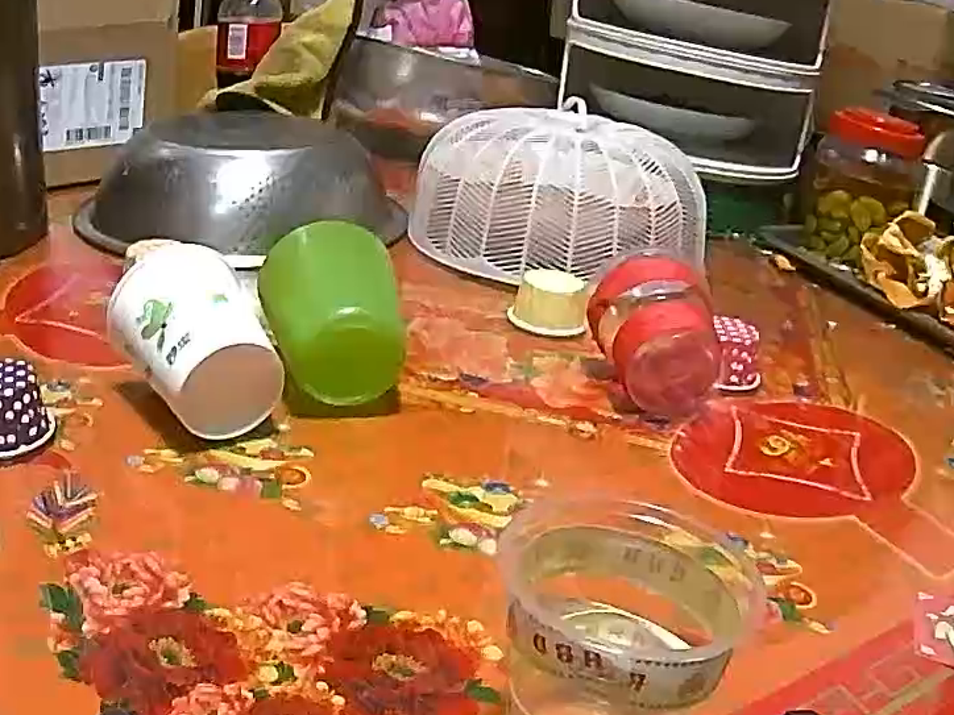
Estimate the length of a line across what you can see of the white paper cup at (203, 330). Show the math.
Actual span ≈ 6.2 cm
Edge pixels: (145, 379), (254, 288)
Apparent span = √((254 − 145)² + (379 − 288)²) = 142 px
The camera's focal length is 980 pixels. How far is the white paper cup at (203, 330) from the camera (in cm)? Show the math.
Depth = focal length × actual span ÷ apparent span = 980 × 6.2 ÷ 142 = 42.8 cm
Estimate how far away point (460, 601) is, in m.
0.356
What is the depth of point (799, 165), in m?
0.799
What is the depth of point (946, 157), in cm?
72.4
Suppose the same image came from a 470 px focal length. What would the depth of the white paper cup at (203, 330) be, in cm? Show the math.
Depth = focal length × actual span ÷ apparent span = 470 × 6.2 ÷ 142 = 20.5 cm
